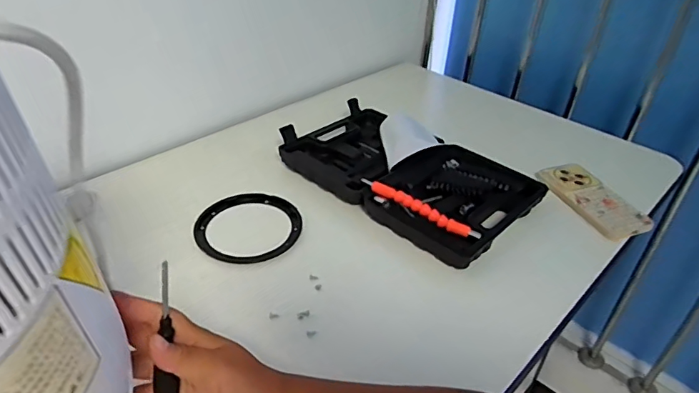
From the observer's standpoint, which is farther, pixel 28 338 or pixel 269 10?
pixel 269 10

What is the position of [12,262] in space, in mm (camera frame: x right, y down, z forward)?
(-126, 25, 184)

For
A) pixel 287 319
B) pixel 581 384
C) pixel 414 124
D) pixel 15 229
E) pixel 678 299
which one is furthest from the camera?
pixel 581 384

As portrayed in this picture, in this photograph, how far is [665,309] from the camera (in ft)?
3.785

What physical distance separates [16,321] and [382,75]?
1.071 meters

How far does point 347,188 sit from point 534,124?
533 millimetres

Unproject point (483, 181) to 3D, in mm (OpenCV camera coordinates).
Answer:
(196, -22, 721)

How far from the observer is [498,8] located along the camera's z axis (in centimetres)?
112.8

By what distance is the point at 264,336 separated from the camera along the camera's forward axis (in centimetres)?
50.4

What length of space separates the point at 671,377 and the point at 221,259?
1.205 m

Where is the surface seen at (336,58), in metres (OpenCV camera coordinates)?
(-0.034, -0.373, 1.340)

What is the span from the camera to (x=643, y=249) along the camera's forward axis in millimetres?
1048

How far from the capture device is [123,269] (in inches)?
21.80

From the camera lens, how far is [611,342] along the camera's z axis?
130.5 cm

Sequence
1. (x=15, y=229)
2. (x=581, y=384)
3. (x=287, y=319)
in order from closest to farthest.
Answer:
(x=15, y=229) < (x=287, y=319) < (x=581, y=384)

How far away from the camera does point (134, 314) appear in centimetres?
35.1

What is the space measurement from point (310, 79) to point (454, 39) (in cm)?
41.0

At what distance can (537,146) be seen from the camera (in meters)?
1.053

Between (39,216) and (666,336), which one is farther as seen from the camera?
(666,336)

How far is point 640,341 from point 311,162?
1.036 meters

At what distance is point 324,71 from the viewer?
4.514ft

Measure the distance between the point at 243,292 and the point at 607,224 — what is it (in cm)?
49.4

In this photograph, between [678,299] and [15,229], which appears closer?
[15,229]
